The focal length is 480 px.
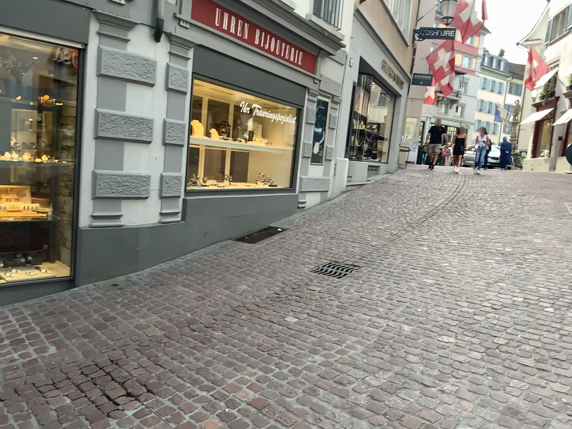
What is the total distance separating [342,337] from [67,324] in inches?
80.6

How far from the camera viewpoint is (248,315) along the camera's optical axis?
374cm

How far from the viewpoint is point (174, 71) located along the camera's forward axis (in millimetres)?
4883

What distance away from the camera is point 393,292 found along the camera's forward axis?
432 centimetres

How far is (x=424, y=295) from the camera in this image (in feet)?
14.0

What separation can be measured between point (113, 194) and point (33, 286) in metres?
1.06

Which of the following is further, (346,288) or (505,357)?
(346,288)

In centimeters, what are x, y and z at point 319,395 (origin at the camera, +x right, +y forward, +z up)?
(20, 256, -97)

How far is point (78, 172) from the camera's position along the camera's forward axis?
4359 mm

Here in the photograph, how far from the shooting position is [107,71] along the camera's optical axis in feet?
14.0

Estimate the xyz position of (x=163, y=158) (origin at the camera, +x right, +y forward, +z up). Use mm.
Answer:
(-1216, 4902, 576)

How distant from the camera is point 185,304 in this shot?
397 cm

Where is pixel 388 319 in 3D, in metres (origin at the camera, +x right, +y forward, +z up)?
(0.82, 3.66, -0.80)

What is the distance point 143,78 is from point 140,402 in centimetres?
307

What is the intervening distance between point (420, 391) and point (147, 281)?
109 inches

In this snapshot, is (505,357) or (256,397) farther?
(505,357)

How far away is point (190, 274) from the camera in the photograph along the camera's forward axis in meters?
4.68

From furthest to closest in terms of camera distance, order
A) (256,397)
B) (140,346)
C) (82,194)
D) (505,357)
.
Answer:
(82,194), (140,346), (505,357), (256,397)

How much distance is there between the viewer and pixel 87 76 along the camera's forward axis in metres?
4.19

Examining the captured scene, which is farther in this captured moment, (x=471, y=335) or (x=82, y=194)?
(x=82, y=194)

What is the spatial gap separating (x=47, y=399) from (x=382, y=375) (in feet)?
6.15

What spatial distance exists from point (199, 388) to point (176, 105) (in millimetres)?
3205

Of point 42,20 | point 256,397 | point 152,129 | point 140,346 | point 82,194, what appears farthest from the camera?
point 152,129
